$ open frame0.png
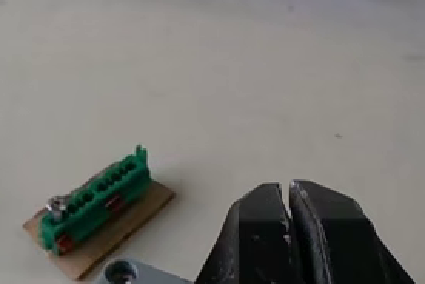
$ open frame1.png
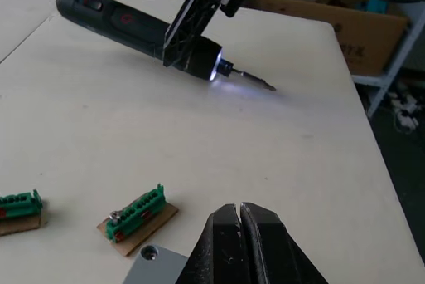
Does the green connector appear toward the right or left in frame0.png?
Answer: Left
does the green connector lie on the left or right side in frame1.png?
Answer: Left
